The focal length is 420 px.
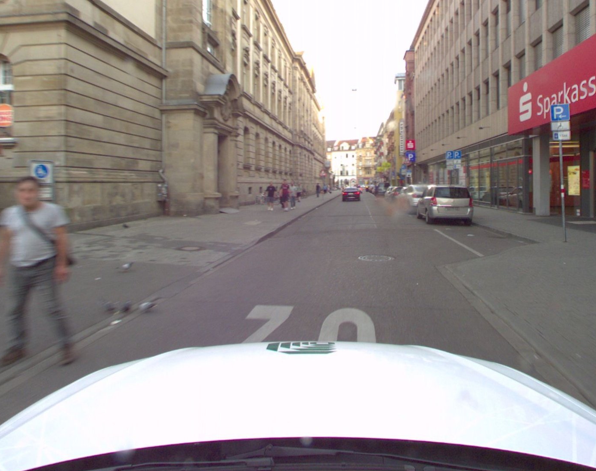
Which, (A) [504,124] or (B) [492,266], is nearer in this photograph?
(B) [492,266]

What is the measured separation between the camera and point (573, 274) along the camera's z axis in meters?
6.82

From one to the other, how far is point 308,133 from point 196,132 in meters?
44.5

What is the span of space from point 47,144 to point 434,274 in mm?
11673

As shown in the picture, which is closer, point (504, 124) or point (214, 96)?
point (214, 96)

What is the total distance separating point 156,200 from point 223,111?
20.8ft

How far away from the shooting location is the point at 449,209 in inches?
635

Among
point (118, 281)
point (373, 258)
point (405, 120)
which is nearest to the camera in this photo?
point (118, 281)

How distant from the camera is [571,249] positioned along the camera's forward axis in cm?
920

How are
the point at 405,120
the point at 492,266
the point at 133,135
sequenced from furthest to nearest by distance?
the point at 405,120
the point at 133,135
the point at 492,266

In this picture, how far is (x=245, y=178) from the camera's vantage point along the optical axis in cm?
2914

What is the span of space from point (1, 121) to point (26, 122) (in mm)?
1558

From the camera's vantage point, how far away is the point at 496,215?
19.2m

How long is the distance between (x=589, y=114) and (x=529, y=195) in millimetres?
7389

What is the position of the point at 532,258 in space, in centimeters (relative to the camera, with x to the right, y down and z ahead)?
(463, 41, 842)

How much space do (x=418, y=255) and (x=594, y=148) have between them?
37.3 feet

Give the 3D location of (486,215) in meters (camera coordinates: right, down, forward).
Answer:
(8.74, -0.99, 19.52)

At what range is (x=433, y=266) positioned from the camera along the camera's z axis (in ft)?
26.2

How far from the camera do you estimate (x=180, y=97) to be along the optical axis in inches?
717

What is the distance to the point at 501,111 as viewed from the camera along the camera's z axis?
2139cm

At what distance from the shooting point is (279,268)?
8.19 m

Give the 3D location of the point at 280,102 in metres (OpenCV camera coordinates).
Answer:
(-1.90, -13.88, 42.76)

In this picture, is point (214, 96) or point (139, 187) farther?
point (214, 96)
